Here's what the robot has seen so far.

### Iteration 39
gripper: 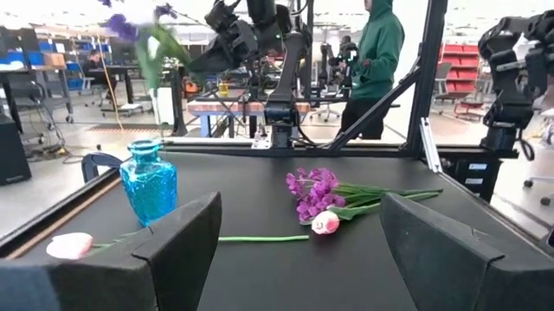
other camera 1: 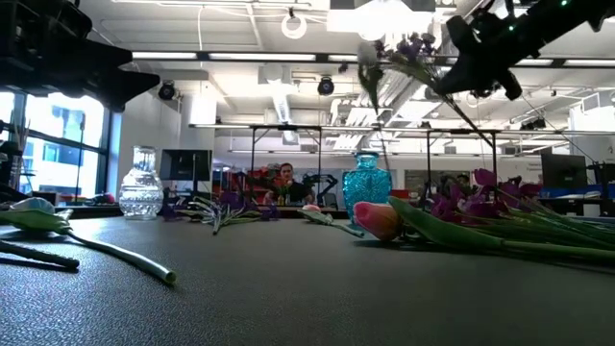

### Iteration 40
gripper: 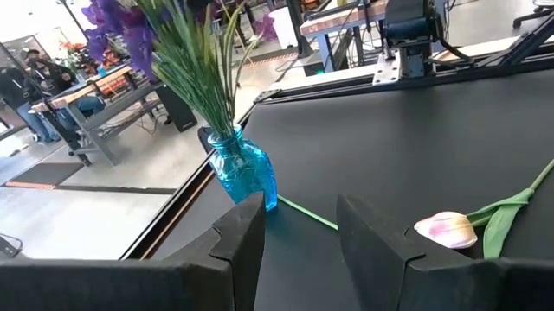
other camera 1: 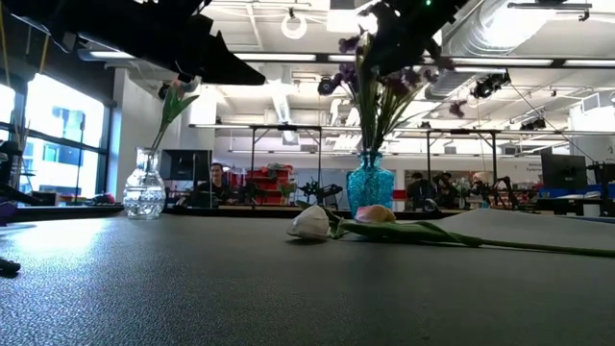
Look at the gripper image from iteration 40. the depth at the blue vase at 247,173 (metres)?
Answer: Estimated at 0.353 m.
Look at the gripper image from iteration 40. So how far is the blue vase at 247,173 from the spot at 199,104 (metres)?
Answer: Estimated: 0.101 m.
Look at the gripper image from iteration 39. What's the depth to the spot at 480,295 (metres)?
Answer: Depth: 0.062 m.
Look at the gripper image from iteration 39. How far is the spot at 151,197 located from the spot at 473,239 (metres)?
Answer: ~0.426 m
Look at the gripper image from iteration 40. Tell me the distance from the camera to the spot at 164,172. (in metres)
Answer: Roughly 2.684 m.
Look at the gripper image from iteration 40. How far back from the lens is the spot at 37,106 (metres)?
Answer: About 3.208 m from the camera.
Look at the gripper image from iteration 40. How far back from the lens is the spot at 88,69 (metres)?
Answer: The depth is 3.567 m.
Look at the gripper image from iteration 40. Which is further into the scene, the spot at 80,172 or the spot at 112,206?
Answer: It's the spot at 80,172.
